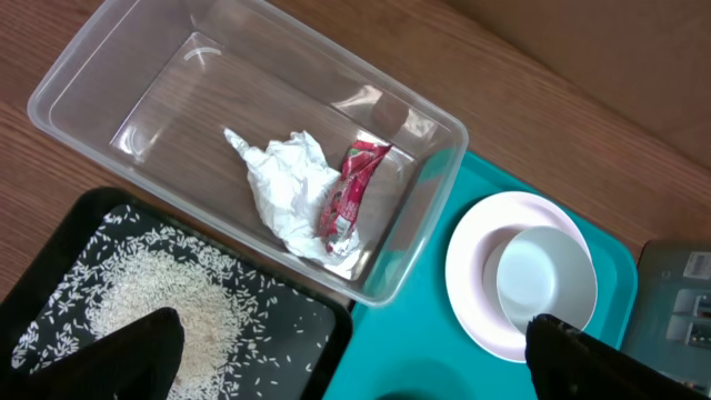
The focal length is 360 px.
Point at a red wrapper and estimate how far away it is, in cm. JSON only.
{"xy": [367, 153], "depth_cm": 39.6}
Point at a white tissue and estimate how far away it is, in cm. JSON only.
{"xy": [292, 178], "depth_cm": 34.6}
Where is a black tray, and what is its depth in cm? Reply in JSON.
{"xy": [23, 307], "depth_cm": 31.6}
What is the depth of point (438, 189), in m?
0.321
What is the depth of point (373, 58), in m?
0.437
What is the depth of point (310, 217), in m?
0.358
